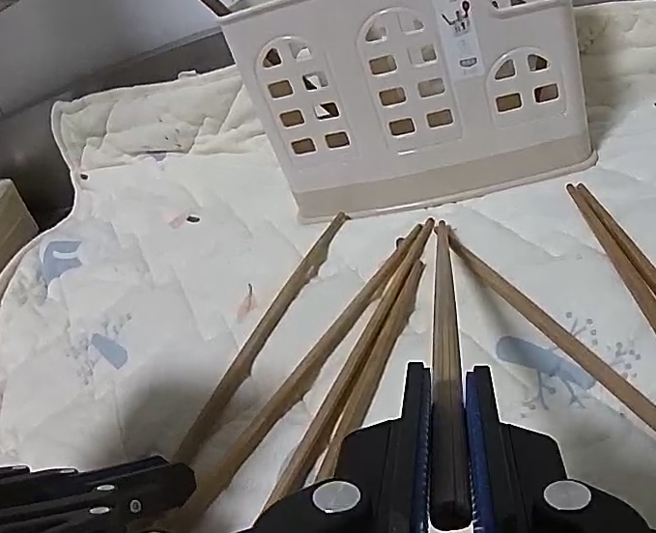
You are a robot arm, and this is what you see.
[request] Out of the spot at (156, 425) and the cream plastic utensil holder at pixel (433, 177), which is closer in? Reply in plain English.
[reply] The spot at (156, 425) is nearer.
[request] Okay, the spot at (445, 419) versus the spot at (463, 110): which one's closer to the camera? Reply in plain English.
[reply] That's the spot at (445, 419).
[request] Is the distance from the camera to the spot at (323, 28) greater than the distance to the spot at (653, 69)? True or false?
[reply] false
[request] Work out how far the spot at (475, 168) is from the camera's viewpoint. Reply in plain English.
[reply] 0.333 metres from the camera.
